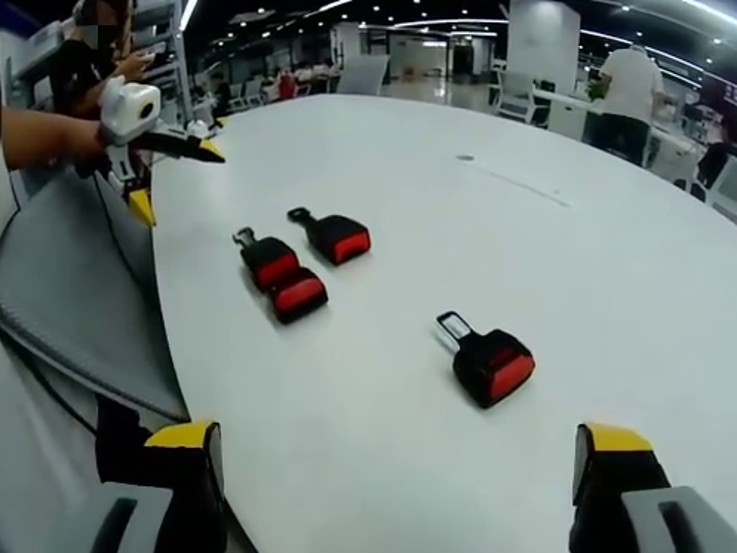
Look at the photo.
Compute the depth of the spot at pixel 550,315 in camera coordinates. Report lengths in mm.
290
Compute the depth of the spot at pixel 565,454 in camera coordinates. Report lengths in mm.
172
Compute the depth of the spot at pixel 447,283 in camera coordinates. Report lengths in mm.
335
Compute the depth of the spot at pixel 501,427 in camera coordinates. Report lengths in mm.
200
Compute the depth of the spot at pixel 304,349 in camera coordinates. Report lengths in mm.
271
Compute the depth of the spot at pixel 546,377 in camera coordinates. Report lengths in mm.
231
